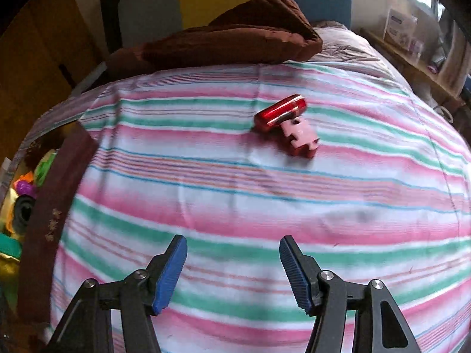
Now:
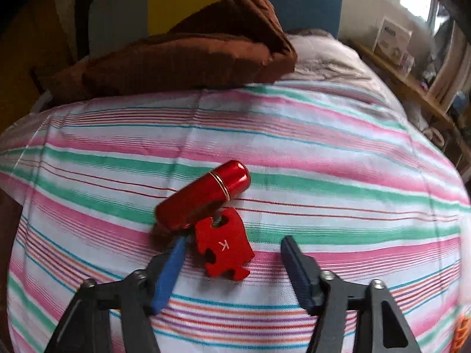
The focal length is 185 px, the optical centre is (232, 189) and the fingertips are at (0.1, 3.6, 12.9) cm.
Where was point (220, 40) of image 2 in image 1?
[267, 30]
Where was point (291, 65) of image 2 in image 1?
[319, 48]
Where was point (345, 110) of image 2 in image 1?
[359, 80]
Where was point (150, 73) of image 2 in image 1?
[218, 50]
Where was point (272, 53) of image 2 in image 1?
[306, 40]
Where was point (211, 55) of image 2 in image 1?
[267, 40]
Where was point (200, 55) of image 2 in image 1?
[258, 39]
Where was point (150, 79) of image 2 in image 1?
[218, 55]
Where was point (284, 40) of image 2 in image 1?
[312, 31]
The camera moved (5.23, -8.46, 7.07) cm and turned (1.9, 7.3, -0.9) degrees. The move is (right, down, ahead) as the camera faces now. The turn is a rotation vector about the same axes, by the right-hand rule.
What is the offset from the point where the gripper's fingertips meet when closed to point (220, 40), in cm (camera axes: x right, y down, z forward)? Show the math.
Match in image 1: (267, 30)
Lens distortion: too large to triangulate
Depth by eye ≈ 16.8 cm
Right of the camera ≈ -1.6 cm
Down from the camera ≈ -17.8 cm
From the fingertips = (right, down, depth) − fingertips = (-1.6, -17.8, 16.8) − (0.1, 3.6, 12.9) = (-1.7, -21.4, 3.9) cm
Would closing now pinch that exact spot? no
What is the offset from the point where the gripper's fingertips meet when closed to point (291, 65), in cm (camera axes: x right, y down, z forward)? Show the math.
Match in image 1: (319, 48)
Lens distortion: too large to triangulate
Depth by eye ≈ 15.7 cm
Right of the camera ≈ 6.3 cm
Down from the camera ≈ -13.3 cm
From the fingertips = (right, down, depth) − fingertips = (6.3, -13.3, 15.7) − (0.1, 3.6, 12.9) = (6.2, -16.9, 2.8) cm
Would closing now pinch that exact spot? no
